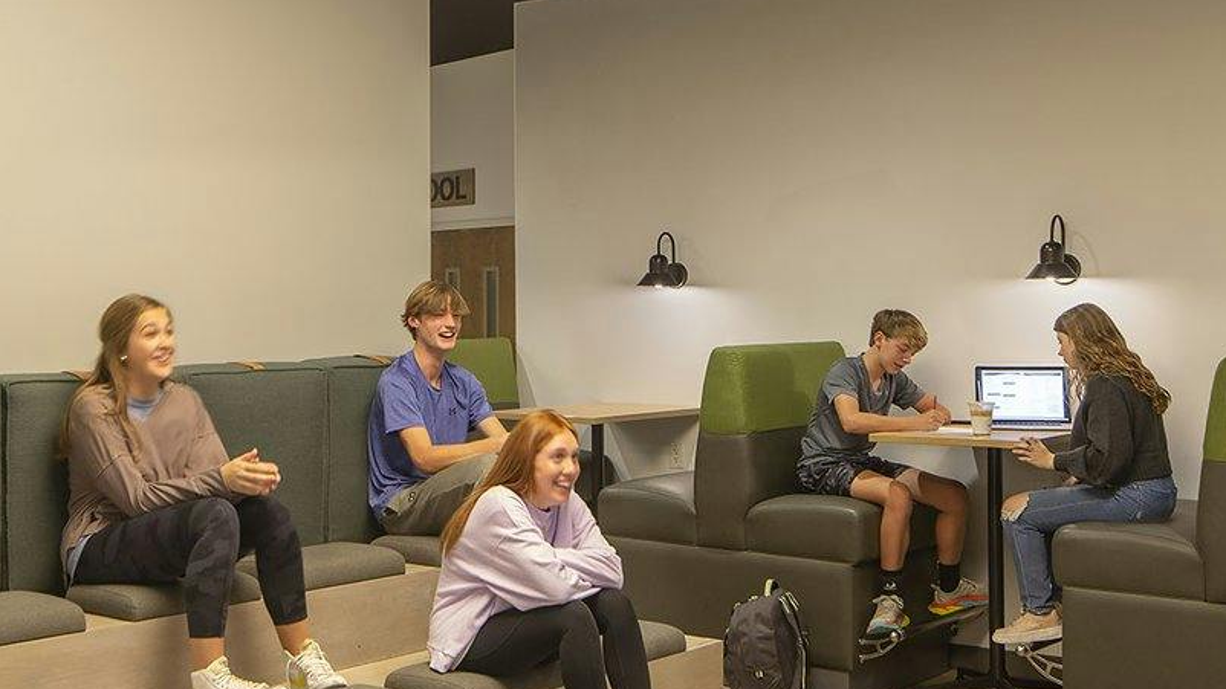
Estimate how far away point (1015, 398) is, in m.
6.867
